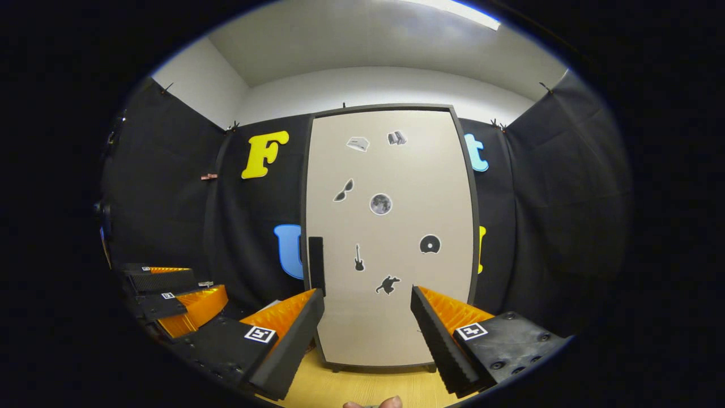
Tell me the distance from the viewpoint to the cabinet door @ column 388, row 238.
15.2 inches
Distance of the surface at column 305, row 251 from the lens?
16.2 inches
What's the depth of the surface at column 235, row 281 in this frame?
32.0 inches
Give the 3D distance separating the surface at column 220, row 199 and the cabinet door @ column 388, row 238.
48.8 inches
